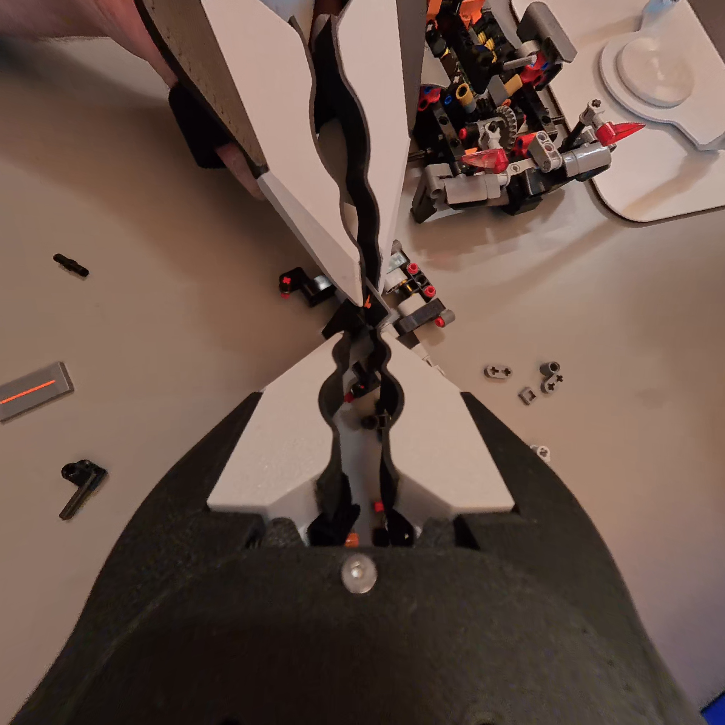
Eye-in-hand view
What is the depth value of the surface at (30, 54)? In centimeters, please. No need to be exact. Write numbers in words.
nineteen centimetres
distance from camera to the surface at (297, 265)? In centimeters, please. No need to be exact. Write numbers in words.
eighteen centimetres
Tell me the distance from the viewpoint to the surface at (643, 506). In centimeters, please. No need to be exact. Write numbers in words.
seventeen centimetres
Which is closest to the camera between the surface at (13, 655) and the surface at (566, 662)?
the surface at (566, 662)
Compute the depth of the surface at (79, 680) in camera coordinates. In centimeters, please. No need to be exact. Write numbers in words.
four centimetres
